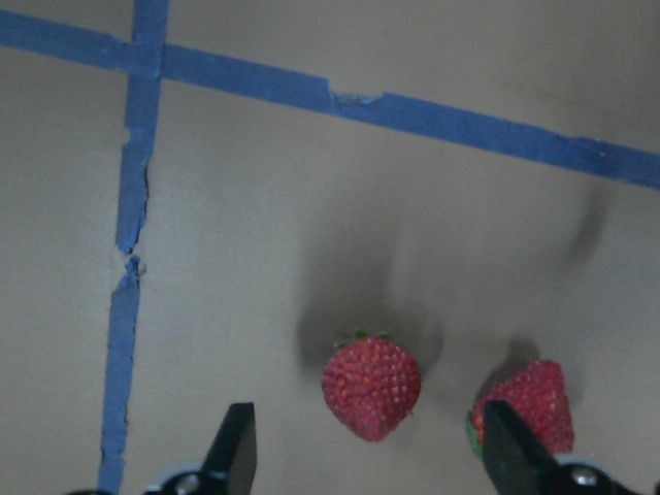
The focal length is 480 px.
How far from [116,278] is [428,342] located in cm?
10.9

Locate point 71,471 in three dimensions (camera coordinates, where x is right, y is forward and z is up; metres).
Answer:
(-0.105, 0.192, -0.090)

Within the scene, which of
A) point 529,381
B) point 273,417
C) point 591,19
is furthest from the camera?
point 273,417

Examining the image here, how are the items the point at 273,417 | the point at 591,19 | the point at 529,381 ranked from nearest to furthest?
1. the point at 591,19
2. the point at 529,381
3. the point at 273,417

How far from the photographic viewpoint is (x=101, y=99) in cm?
14.5

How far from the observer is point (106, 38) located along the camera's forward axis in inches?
5.47

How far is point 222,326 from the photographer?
0.17m

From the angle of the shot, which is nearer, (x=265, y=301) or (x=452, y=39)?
(x=452, y=39)

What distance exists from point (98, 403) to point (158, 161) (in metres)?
0.10

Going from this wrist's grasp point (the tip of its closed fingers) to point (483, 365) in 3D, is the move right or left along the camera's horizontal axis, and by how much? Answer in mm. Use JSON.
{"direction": "right", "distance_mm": 40}

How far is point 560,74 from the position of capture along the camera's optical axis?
135mm

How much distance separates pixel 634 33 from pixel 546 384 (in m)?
0.10

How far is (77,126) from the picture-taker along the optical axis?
0.484 feet

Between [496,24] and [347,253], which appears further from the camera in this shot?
[347,253]

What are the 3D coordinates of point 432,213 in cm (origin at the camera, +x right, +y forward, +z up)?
(3.2, 15.0, 1.1)

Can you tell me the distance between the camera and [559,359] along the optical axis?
0.16m

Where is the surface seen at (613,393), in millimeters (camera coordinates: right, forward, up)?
(98, 166, -50)

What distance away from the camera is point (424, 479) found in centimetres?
18.3

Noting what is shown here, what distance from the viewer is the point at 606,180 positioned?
143mm

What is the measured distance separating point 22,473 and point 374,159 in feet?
0.62

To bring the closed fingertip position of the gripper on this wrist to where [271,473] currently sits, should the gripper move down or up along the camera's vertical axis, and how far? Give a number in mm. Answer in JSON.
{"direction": "down", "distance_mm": 30}

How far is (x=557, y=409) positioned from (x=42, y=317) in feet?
0.58

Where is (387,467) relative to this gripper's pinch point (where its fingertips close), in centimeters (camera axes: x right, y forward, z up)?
(0.9, 2.2, -2.6)

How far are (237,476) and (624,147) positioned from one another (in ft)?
0.47

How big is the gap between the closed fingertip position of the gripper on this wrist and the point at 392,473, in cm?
3.8

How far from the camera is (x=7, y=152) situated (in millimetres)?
151

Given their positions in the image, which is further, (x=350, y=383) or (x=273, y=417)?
(x=273, y=417)
